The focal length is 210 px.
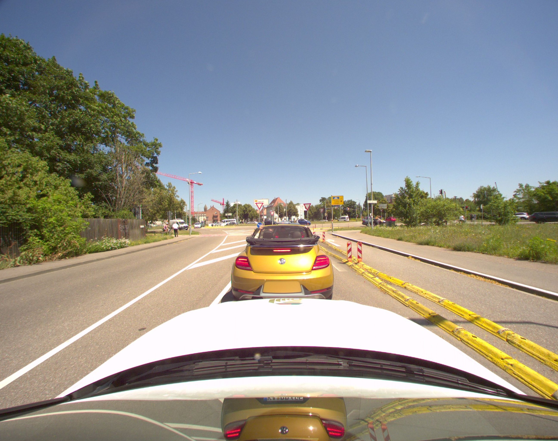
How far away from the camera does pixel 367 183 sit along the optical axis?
1283 inches

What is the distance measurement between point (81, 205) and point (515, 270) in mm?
20054

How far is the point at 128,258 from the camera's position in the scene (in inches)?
408

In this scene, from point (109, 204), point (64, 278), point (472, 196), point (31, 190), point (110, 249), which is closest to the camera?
point (64, 278)

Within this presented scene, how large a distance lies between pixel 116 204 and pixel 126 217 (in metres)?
4.24

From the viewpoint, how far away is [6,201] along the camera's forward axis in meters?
9.86

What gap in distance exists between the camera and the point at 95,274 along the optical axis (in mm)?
6933

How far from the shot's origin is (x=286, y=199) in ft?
252

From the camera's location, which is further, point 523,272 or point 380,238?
point 380,238

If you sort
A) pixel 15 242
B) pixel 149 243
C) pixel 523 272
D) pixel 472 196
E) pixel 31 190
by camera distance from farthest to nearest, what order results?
pixel 472 196 → pixel 149 243 → pixel 31 190 → pixel 15 242 → pixel 523 272

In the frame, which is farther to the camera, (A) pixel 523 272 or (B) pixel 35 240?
(B) pixel 35 240

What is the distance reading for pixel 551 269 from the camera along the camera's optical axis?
17.1 feet

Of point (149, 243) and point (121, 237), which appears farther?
point (149, 243)

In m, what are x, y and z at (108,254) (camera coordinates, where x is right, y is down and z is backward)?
(-9.53, 1.88, -11.39)

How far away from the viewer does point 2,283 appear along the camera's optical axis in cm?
630

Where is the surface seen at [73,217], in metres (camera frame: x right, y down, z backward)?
(-12.66, -0.13, -12.60)

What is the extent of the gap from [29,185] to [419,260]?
19.1m

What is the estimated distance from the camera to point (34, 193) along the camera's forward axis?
35.0 ft

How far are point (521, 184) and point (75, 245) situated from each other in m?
74.8

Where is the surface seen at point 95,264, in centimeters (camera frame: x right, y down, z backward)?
(-796, 189, -889)

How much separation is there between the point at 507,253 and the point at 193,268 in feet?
34.5

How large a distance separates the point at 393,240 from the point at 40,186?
19638 millimetres

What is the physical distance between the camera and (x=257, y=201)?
83.9ft
